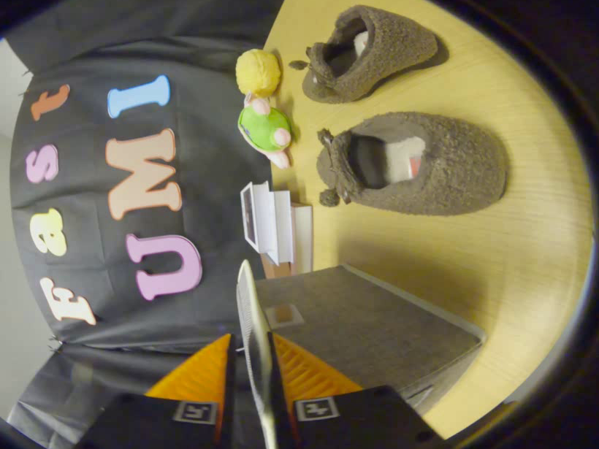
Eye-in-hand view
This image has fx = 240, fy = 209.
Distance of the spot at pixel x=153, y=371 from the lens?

The range from the camera to the spot at pixel x=153, y=371 is 0.662 m.

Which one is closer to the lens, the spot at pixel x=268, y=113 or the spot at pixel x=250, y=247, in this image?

Looking at the spot at pixel x=268, y=113 and the spot at pixel x=250, y=247, what sits nearer the lens is the spot at pixel x=268, y=113.

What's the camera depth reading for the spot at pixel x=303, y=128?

The distance between the lens and the spot at pixel x=303, y=128 is 0.478 m.

